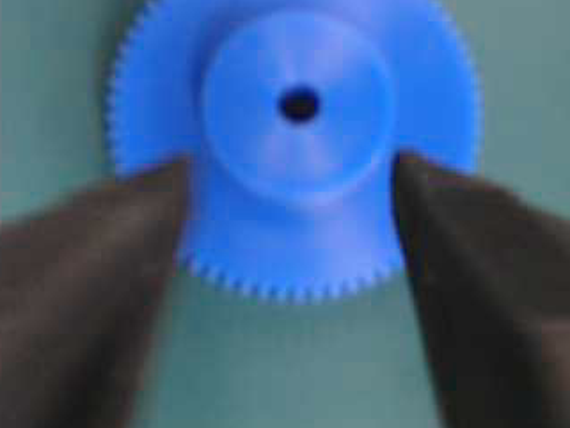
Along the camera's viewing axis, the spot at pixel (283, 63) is 28.8 cm out.
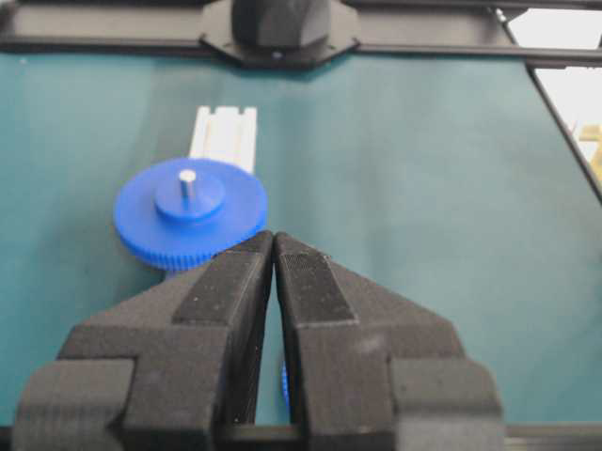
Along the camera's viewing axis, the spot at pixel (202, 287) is 11.5 cm out.
